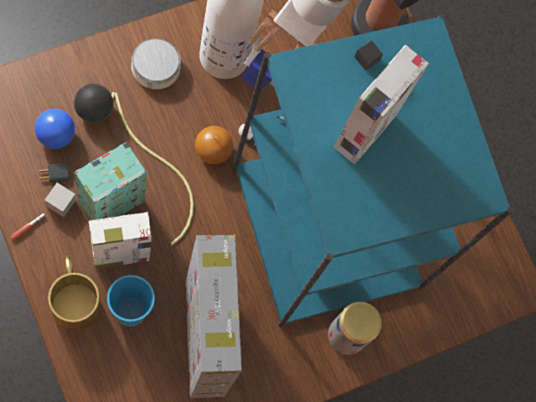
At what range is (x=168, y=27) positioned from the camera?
203.8 centimetres

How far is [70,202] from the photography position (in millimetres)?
1898

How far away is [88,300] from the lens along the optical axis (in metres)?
1.88

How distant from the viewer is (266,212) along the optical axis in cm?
194.2

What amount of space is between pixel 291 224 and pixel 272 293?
0.25 metres

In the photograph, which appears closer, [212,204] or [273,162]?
[273,162]

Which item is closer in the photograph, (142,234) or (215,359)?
(215,359)

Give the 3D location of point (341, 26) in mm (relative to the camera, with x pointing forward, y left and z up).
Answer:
(2078, -133, 317)

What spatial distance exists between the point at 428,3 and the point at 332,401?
1028mm

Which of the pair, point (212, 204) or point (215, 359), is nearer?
point (215, 359)

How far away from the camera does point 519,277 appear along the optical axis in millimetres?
1982

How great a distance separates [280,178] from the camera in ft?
5.64

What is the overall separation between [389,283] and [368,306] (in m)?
0.14

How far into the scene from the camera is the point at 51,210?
1917mm

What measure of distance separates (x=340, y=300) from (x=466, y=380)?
81.1 centimetres

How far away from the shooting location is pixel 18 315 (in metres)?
2.53

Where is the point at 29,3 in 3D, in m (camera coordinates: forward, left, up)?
(2.748, 0.572, 0.473)

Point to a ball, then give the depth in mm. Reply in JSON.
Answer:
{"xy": [54, 128], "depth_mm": 1891}
